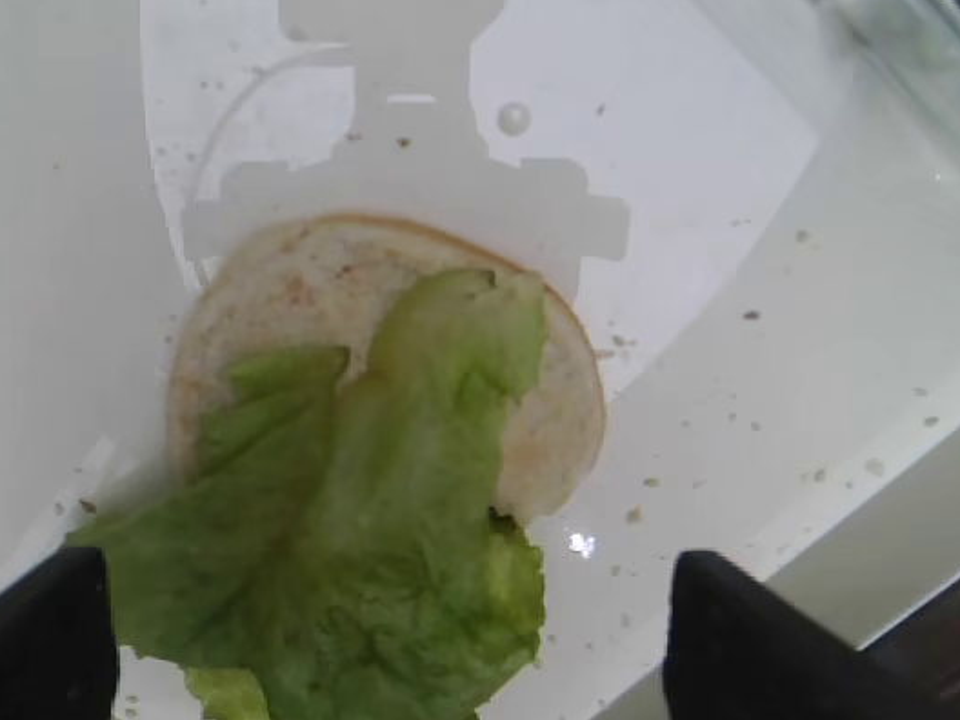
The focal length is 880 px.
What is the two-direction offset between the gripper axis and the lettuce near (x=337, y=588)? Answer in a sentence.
The gripper should go 1.1 cm to the left and 3.3 cm down.
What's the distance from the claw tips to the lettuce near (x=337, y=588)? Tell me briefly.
Estimated at 6.4 cm.
